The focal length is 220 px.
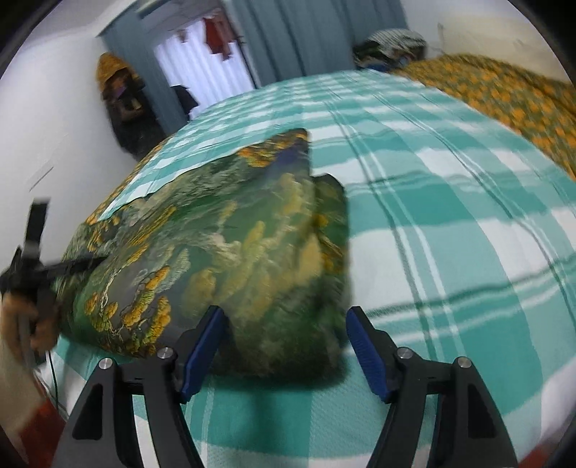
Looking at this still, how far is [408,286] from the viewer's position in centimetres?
13.9

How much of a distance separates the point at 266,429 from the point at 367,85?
3.581ft

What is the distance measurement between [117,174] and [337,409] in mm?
2630

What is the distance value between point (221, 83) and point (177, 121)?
113.4cm

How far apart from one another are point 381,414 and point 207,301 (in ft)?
0.412

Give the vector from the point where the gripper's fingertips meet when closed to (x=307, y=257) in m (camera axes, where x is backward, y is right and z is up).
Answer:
(-0.002, 0.013, 0.031)

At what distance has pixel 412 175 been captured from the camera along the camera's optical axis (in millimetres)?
233

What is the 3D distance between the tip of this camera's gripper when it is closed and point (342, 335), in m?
0.042

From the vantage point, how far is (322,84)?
2.989 feet

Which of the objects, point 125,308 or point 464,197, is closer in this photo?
point 125,308

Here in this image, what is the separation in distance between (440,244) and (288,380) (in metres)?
0.161

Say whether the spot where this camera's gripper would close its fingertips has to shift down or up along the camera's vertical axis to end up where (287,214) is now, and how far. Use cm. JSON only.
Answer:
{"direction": "up", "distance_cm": 6.1}

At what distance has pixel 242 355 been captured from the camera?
0.114 m

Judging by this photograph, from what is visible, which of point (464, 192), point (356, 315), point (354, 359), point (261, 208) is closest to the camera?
point (356, 315)

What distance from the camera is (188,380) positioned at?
62mm

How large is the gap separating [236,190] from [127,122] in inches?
95.51

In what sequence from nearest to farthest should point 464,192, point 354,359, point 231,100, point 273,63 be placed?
point 354,359 < point 464,192 < point 231,100 < point 273,63

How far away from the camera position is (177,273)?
0.140m

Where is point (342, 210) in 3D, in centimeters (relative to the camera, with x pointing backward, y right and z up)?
(-20.1, 5.5, 3.7)

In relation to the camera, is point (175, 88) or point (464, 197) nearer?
point (464, 197)

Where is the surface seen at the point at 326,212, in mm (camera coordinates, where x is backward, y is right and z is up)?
(-188, 37, 32)

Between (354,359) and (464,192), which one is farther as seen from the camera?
(464,192)

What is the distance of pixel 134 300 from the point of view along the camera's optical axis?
13.9 cm

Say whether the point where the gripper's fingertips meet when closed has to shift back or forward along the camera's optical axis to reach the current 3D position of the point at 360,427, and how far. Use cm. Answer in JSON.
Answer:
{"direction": "back", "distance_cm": 3.7}

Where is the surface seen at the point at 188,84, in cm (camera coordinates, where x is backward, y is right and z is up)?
(-254.1, -152.6, 261.9)

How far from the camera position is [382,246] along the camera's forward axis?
170 mm

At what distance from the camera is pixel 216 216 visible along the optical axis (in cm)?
16.9
